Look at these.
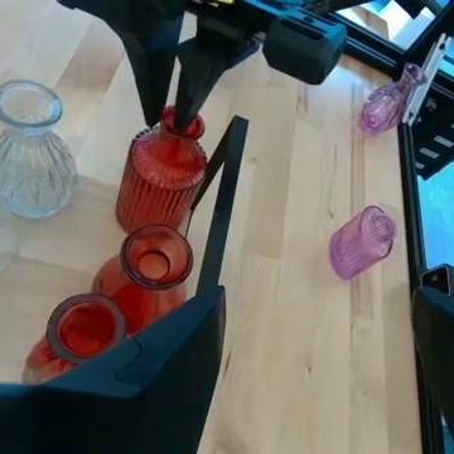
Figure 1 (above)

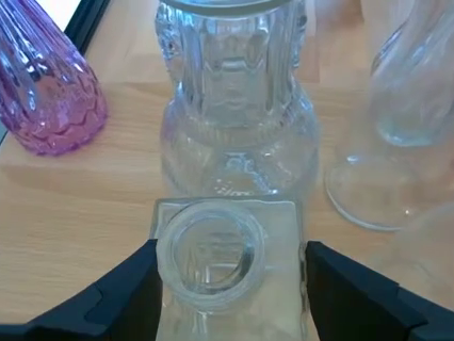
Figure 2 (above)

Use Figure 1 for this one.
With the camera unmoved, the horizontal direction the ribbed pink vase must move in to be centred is left.
